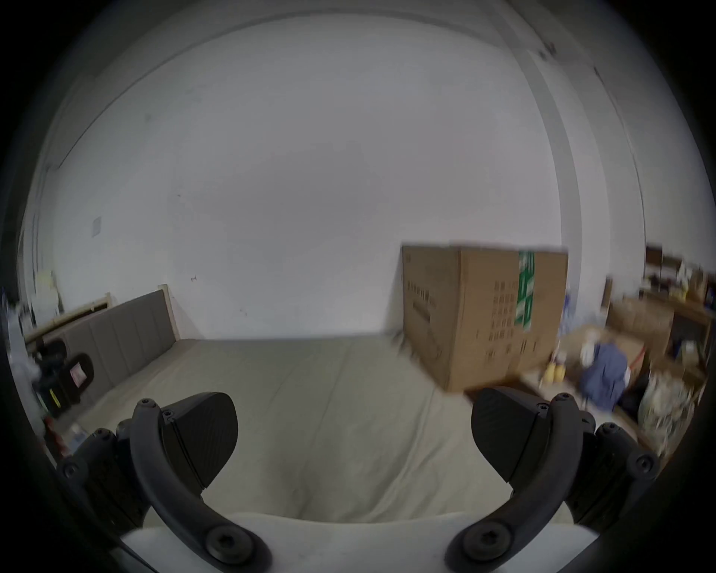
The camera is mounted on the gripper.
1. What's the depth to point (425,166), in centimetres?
around 102.5 centimetres
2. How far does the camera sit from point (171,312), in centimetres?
around 106.1 centimetres
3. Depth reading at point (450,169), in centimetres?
around 103.2 centimetres
